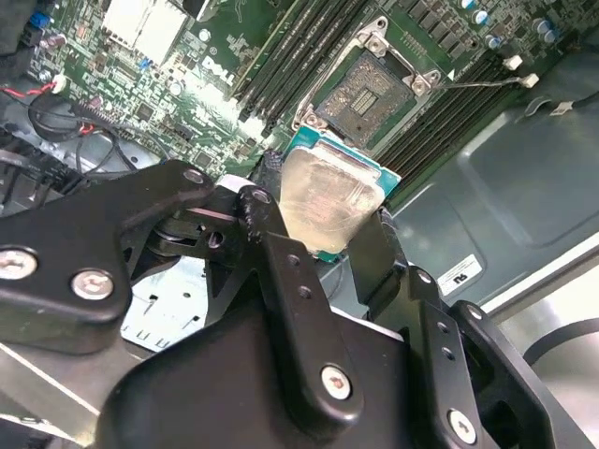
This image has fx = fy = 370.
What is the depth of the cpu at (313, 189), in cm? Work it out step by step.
True size: about 3.9 cm
Edges: (281, 169), (365, 220)
Apparent size = sqrt((365 - 281)^2 + (220 - 169)^2) = 98 px
Distance from the camera = focal length * true size / apparent size = 370 * 3.9 / 98 = 14.7 cm
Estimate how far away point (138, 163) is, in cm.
33.2
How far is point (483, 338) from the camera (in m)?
0.102
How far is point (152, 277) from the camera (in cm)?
29.6
